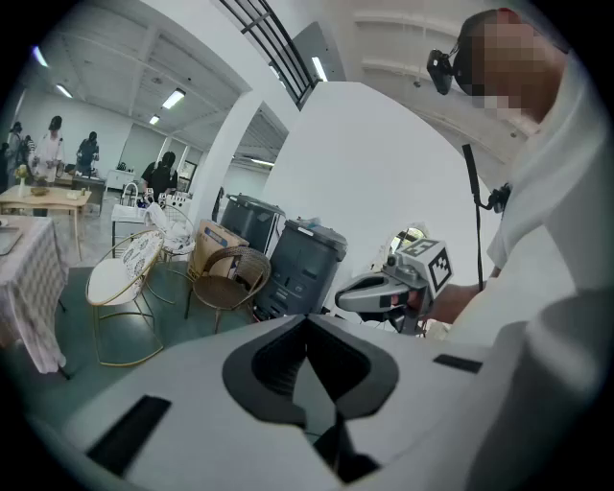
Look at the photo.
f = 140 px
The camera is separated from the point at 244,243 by 127.2 centimeters.
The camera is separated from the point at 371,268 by 164.8 centimeters.
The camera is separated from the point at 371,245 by 167.8 centimeters.
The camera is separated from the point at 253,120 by 227.1 centimeters.
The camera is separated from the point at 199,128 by 293.1 centimeters.
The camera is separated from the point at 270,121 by 193.0 centimeters.
